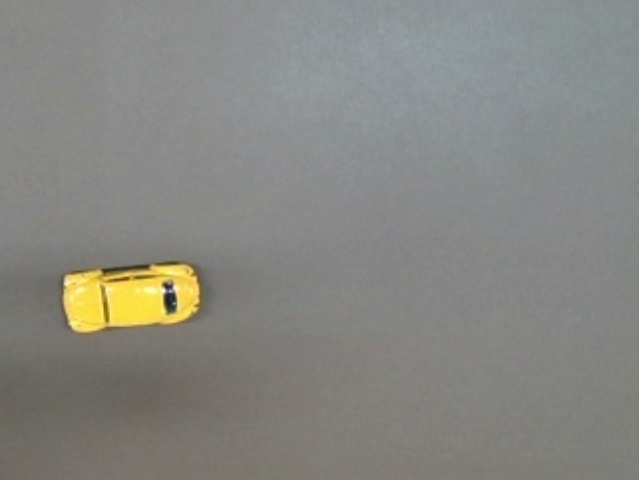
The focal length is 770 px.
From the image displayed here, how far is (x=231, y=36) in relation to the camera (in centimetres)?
58.3

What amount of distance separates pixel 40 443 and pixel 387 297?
0.310m

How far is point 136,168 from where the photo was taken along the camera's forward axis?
1.941 feet

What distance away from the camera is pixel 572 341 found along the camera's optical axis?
0.630m

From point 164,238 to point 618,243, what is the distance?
349 millimetres

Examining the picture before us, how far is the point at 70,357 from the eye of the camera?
0.607 metres

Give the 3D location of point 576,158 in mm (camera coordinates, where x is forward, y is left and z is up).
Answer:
(612, -190, 61)

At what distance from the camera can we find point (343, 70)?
592 mm

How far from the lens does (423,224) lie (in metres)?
0.611

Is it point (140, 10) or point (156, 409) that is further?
point (156, 409)

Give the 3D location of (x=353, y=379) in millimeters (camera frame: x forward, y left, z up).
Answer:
(624, -26, -112)

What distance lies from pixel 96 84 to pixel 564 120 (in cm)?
35.5

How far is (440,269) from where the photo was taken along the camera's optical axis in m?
0.617

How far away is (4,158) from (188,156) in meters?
0.146

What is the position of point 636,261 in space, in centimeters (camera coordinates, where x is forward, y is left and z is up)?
(62.5, -23.9, -1.7)

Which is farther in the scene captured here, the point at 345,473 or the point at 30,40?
the point at 345,473

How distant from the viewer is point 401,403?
62.9cm

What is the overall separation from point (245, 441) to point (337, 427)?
0.248 feet

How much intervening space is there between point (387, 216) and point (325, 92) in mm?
106

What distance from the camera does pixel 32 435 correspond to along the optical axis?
61.3cm
